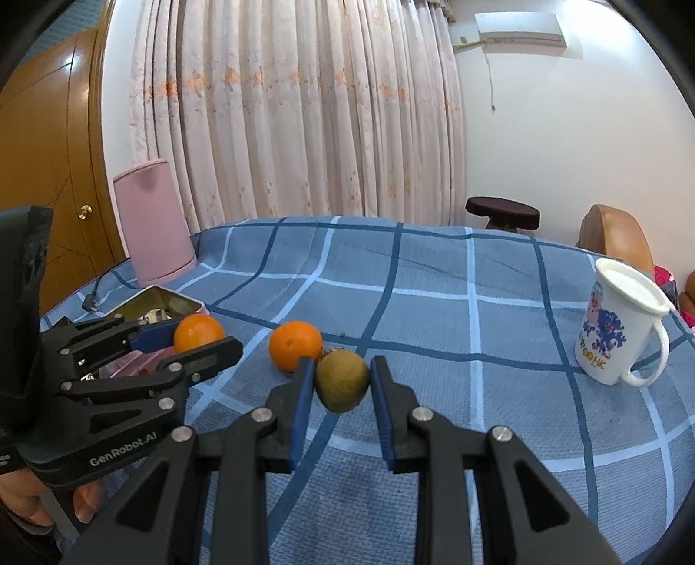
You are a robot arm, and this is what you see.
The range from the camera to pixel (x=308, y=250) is 16.0 inches.
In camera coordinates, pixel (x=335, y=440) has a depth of 6.4 inches.
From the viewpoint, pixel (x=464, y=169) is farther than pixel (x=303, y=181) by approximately 31.9 inches.
